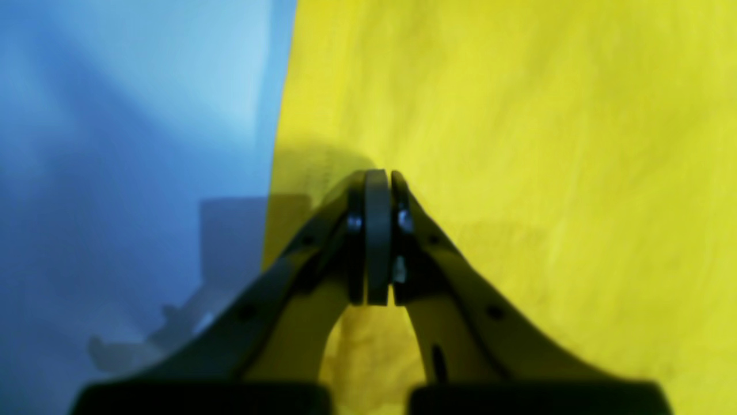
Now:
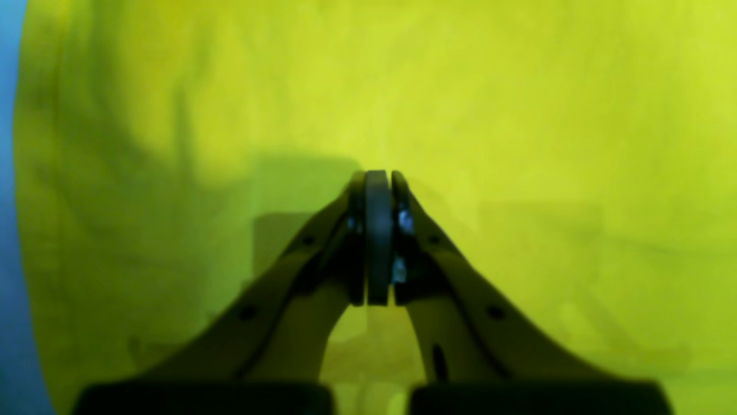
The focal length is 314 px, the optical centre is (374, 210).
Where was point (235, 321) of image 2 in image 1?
on the gripper
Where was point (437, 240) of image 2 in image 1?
on the gripper
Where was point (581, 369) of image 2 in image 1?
on the gripper
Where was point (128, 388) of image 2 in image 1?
on the gripper
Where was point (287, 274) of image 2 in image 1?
on the gripper
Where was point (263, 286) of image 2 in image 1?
on the gripper
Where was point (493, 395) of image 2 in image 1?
on the gripper
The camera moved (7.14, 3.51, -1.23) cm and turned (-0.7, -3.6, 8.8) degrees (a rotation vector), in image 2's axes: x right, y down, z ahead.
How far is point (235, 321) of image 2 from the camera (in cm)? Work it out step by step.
In image 1: it moves with the camera, so can't triangulate
Depth by eye ≈ 6.2 cm
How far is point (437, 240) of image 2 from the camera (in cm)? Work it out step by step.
In image 1: it moves with the camera, so can't triangulate
Depth by eye ≈ 8.7 cm
